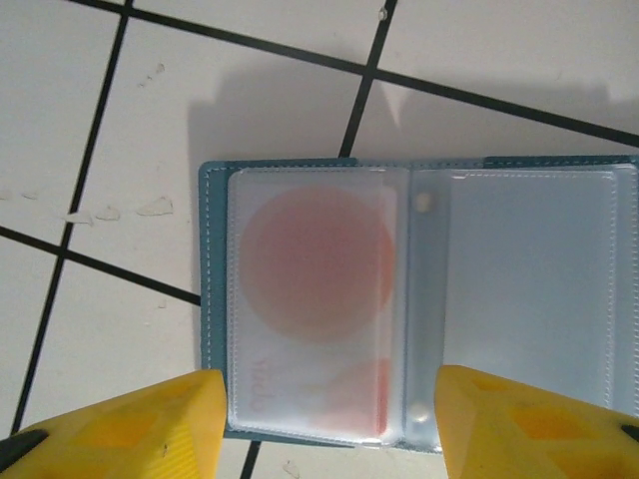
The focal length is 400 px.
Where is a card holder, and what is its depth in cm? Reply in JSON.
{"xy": [360, 276], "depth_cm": 13.5}
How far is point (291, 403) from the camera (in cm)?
14.2
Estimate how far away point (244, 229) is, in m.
0.142
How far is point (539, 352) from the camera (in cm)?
13.0
